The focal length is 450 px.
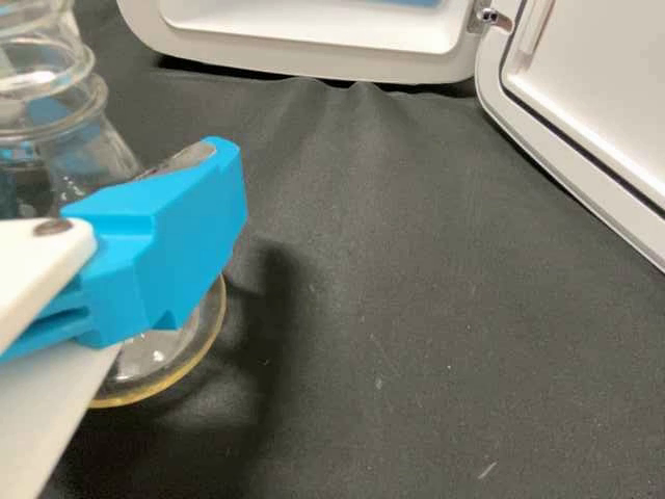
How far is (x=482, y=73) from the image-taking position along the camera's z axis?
31.3 cm

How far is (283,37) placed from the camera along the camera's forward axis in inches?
12.94

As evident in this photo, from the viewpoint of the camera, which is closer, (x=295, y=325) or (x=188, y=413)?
(x=188, y=413)

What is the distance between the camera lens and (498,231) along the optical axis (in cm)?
24.8

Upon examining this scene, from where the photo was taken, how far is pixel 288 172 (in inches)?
10.73

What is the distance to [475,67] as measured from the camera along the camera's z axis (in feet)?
1.053

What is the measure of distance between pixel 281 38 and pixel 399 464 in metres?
0.289

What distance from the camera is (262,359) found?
18.7 centimetres

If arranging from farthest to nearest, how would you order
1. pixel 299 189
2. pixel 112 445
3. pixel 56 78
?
pixel 299 189
pixel 112 445
pixel 56 78

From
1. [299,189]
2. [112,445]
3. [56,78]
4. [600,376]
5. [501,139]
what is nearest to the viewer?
[56,78]

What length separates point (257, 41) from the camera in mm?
331

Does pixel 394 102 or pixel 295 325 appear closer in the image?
pixel 295 325

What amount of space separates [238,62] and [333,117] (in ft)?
0.297

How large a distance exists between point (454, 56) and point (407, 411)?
259mm

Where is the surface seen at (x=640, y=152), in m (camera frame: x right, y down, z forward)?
(0.156, -0.049, 0.228)

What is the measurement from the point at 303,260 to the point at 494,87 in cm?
18.5

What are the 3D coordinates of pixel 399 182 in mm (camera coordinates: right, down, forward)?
(43, -41, 272)

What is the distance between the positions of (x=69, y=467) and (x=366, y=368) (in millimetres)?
111

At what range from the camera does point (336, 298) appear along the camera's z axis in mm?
210

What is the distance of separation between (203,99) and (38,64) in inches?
9.08

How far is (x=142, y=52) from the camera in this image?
364mm

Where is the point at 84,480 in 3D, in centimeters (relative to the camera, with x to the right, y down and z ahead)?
(-8.1, 7.7, 15.3)

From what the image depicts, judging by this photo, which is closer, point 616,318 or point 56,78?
point 56,78
